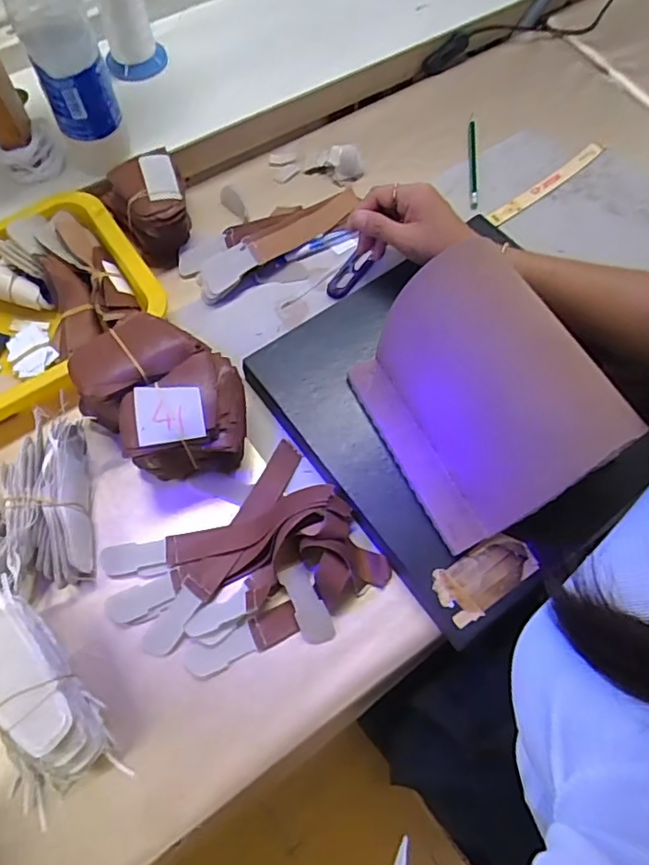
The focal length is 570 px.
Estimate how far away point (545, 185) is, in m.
0.64
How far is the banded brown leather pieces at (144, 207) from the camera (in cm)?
57.6
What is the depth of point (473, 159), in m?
0.65
